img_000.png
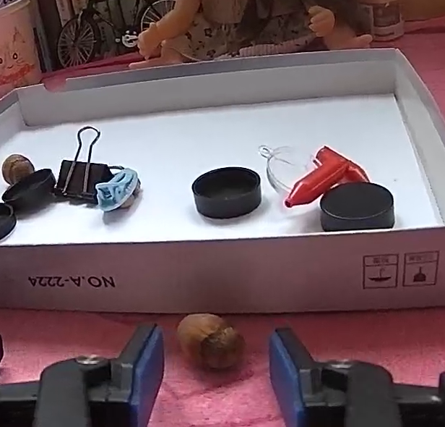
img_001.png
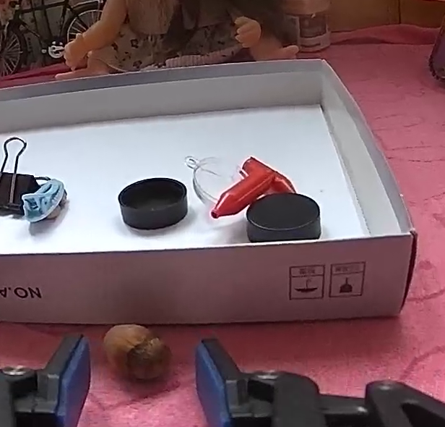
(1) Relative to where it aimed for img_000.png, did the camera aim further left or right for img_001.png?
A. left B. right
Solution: B
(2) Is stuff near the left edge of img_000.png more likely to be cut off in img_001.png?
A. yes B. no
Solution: A
